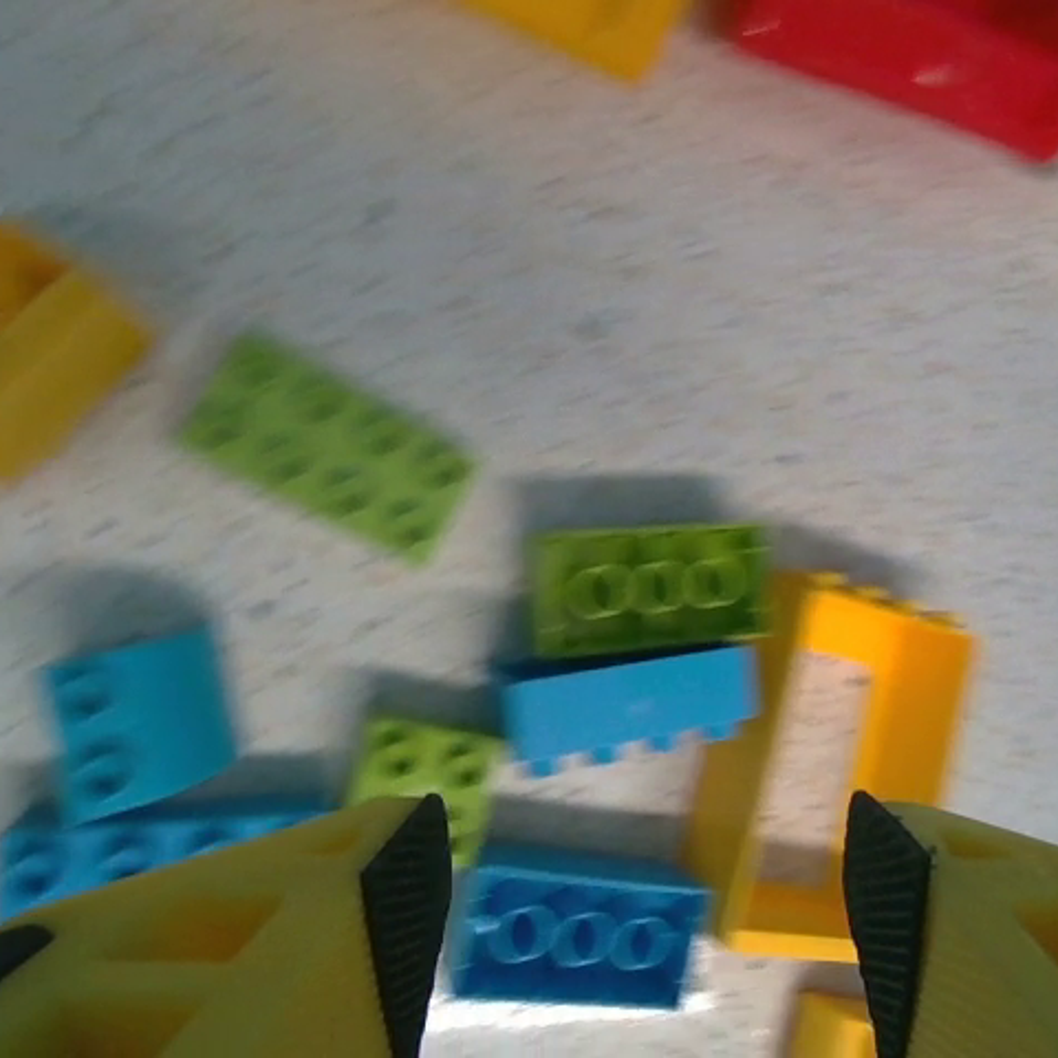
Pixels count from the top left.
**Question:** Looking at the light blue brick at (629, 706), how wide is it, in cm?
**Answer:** 2.0 cm

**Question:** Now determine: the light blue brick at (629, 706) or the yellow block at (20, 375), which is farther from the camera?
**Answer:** the light blue brick

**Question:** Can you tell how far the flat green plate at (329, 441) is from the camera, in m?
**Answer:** 0.203 m

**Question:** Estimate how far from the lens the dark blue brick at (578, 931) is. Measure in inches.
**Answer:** 8.4 in

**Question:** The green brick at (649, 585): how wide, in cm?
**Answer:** 3.2 cm

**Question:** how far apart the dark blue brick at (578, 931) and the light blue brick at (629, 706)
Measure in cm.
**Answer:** 5.9 cm

